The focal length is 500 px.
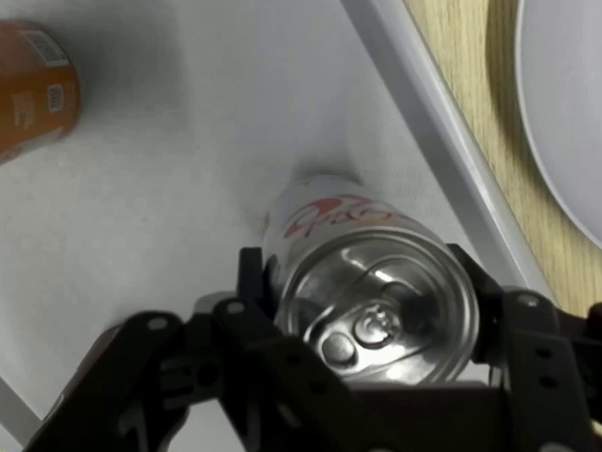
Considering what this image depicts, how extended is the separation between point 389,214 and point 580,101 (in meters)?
0.13

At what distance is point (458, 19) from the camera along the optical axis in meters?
0.22

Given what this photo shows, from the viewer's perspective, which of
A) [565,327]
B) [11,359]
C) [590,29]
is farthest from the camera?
[11,359]

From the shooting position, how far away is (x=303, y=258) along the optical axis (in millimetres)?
139

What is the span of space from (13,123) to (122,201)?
8.0cm

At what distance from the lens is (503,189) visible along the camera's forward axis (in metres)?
0.24

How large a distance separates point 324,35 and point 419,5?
1.65 inches

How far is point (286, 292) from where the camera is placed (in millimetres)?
138

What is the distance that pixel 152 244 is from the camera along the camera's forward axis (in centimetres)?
25.0

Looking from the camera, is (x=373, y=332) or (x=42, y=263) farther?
(x=42, y=263)

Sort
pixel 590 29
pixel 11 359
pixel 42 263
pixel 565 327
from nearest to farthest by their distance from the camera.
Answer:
pixel 565 327 → pixel 590 29 → pixel 42 263 → pixel 11 359

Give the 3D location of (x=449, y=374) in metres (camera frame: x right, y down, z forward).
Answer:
(0.041, 0.041, 0.142)

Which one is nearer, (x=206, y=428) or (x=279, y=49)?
(x=279, y=49)

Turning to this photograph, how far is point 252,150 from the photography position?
0.23 meters

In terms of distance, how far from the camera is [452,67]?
22.5cm

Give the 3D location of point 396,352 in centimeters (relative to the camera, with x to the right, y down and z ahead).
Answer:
(2.7, 3.6, 14.3)

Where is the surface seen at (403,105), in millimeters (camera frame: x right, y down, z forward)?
(45, -53, 224)

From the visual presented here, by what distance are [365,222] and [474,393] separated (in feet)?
0.20

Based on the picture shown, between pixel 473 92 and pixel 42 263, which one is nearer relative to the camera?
pixel 473 92

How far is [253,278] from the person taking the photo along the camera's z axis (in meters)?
0.15

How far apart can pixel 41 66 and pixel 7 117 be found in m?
0.04

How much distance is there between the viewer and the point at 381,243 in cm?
13.9

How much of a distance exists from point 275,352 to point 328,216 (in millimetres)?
67
